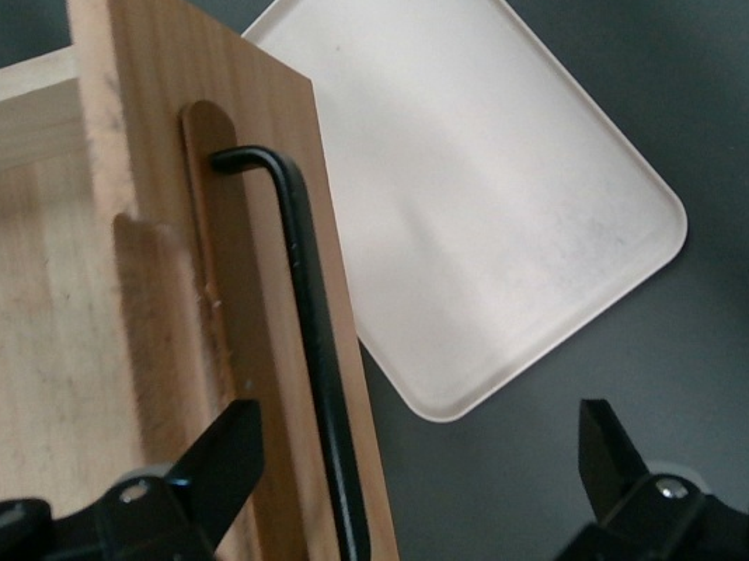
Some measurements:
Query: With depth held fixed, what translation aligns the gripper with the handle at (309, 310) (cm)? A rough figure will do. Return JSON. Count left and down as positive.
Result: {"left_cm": 4, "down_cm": -2}
